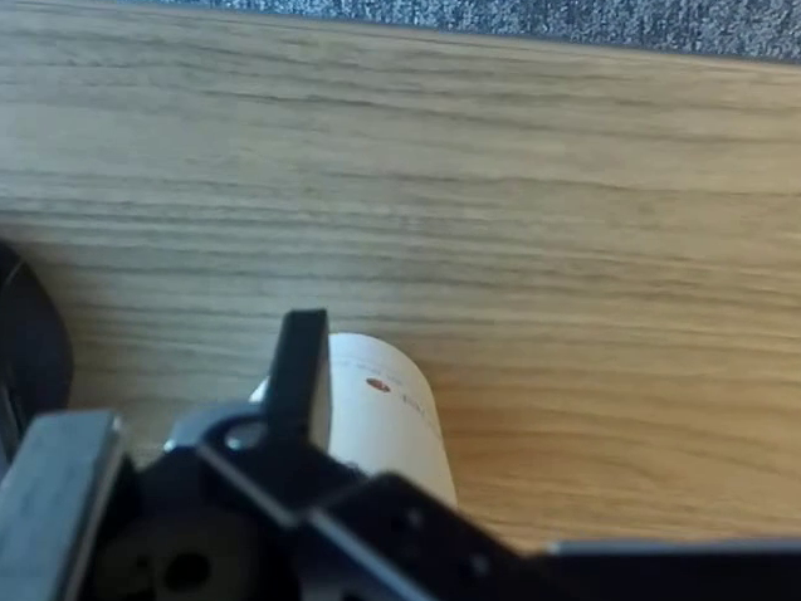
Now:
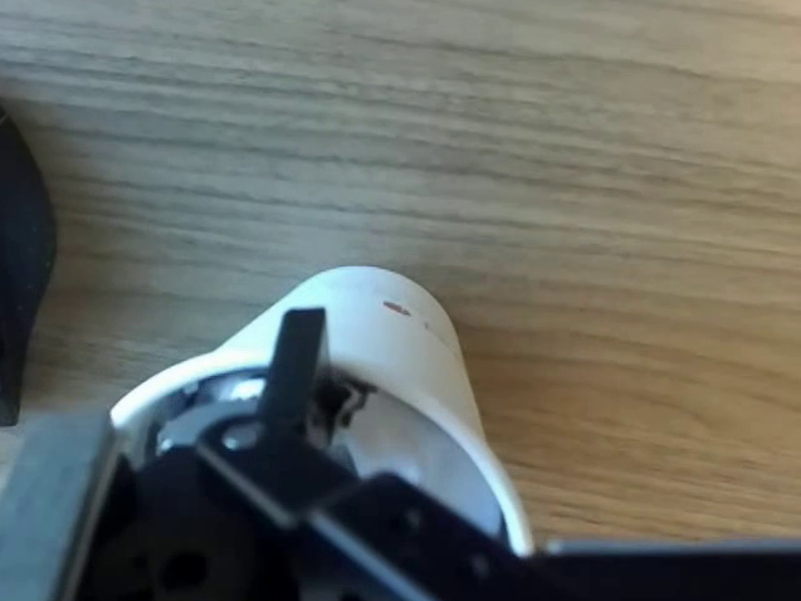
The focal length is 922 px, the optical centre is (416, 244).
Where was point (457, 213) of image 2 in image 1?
[422, 316]
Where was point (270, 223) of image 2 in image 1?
[260, 334]
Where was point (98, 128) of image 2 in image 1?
[102, 263]
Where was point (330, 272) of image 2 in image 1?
hidden
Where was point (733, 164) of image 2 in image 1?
[657, 261]
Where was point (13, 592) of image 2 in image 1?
on the gripper
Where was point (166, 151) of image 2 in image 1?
[164, 278]
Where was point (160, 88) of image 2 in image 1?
[154, 225]
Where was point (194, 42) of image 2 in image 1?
[180, 184]
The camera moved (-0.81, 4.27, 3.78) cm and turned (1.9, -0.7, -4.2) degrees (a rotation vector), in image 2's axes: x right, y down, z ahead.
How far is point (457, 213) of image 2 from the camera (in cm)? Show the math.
Match in image 1: (422, 316)
Lens distortion: small
Corrected for the turn = (422, 316) rotated by (-1.9, 0.7, 4.2) degrees = (427, 347)
Shift in y = 347 - 213 = 134 px
Pixels from centre = 347 - 244 = 103 px
Depth = (focal length × move down - pixels from centre × move ahead) / shift = (922 × 4.27 - 103 × 3.78) / 134 = (3936.94 - 389.34) / 134 = 3547.6 / 134 = 26.5 cm
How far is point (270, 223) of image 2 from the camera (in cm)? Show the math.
Match in image 1: (260, 334)
Lens distortion: small
Corrected for the turn = (260, 334) rotated by (-1.9, 0.7, 4.2) degrees = (264, 353)
Shift in y = 353 - 223 = 130 px
Pixels from centre = 353 - 244 = 109 px
Depth = (focal length × move down - pixels from centre × move ahead) / shift = (922 × 4.27 - 109 × 3.78) / 130 = (3936.94 - 412.02) / 130 = 3524.92 / 130 = 27.1 cm
